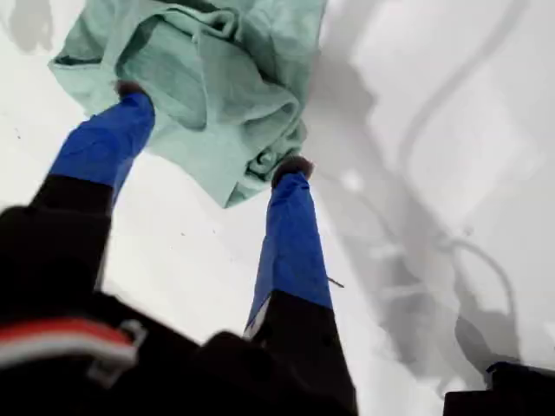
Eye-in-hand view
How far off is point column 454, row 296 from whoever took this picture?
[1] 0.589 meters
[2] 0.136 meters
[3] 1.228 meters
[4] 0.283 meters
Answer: [4]
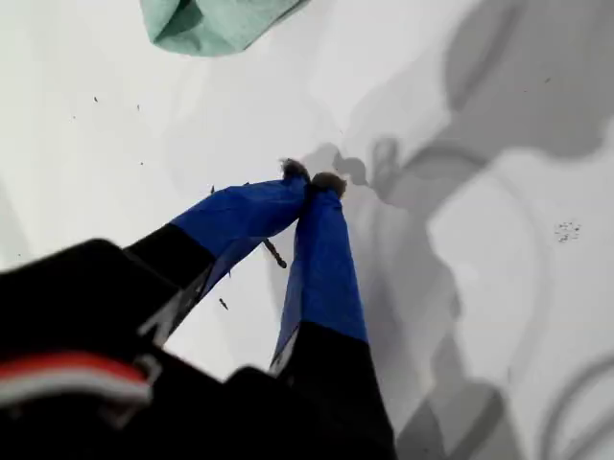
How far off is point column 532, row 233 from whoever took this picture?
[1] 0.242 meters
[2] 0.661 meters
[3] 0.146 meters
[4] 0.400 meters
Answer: [3]
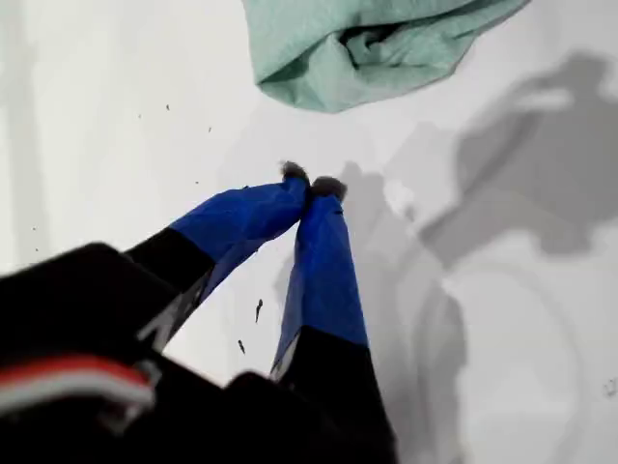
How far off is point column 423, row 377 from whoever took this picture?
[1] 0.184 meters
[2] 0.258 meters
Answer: [1]
